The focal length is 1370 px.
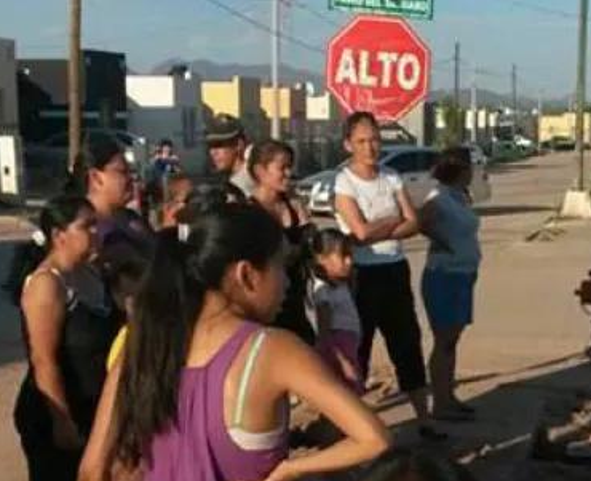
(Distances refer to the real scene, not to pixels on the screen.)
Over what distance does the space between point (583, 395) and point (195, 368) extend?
699cm

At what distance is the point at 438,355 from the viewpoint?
28.2 ft

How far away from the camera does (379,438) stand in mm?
3026

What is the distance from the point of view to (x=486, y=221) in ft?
97.4

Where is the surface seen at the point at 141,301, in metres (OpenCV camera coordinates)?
(-0.35, 0.14, 3.15)

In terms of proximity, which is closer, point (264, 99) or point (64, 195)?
point (64, 195)

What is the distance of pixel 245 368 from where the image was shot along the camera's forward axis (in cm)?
302

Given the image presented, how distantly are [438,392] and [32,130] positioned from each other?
40046 mm

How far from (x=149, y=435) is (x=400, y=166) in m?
27.7

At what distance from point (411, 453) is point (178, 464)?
72 cm

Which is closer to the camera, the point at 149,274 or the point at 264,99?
the point at 149,274

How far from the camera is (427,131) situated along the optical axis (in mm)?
66924

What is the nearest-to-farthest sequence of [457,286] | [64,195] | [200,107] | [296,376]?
1. [296,376]
2. [64,195]
3. [457,286]
4. [200,107]

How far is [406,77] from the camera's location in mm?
9258

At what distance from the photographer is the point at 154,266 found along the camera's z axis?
318cm

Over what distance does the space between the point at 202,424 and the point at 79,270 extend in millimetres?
2213

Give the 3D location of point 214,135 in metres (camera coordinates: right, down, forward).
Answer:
(-0.49, -0.64, 8.42)

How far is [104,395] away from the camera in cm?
330

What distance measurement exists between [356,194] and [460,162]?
40.0 inches

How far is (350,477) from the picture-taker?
23.5 feet

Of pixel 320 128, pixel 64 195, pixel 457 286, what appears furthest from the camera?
pixel 320 128

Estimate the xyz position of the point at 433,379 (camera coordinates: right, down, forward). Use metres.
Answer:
(0.88, 0.88, 8.65)
